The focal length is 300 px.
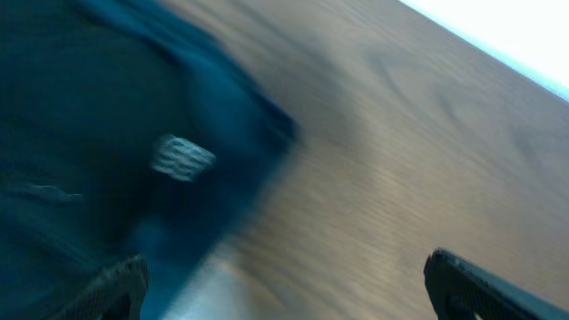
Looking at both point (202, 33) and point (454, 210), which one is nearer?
point (202, 33)

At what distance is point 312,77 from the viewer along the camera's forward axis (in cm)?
28.8

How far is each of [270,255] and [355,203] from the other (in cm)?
8.9

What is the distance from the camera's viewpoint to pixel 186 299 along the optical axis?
214 millimetres

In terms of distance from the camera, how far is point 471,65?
34.6cm

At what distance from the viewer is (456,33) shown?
0.352 m

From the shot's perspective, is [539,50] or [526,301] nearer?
[526,301]

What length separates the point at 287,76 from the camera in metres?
0.281

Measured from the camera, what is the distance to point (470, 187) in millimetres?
303

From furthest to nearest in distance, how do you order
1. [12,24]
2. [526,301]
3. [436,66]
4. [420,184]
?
[436,66] > [420,184] > [12,24] > [526,301]

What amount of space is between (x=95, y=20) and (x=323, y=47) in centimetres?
20.2

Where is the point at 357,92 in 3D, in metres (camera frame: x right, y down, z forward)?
(0.073, -0.068, 0.296)

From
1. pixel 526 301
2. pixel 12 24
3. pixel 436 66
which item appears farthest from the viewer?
pixel 436 66

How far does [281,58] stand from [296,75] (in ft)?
0.071

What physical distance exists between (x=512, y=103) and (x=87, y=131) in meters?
0.441

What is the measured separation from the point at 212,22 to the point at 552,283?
0.431 metres

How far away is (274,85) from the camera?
0.275m

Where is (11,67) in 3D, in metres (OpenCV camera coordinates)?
(-0.200, -0.068, 0.217)

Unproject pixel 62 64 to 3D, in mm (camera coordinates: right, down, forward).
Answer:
(-170, -73, 226)

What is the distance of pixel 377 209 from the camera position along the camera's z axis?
270 mm

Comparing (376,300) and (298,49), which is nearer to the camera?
(376,300)

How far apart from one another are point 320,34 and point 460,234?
24.4 cm

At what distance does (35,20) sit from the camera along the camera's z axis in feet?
0.746
